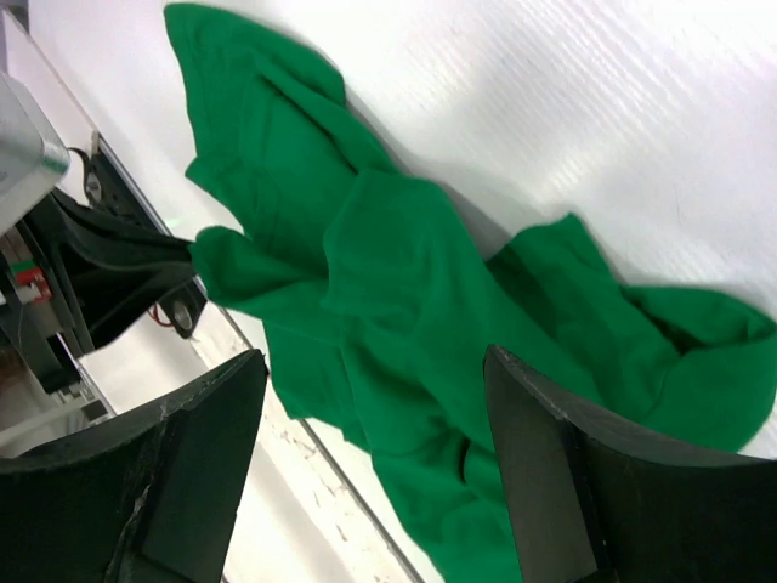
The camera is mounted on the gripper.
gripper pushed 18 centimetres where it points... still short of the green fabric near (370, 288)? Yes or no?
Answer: No
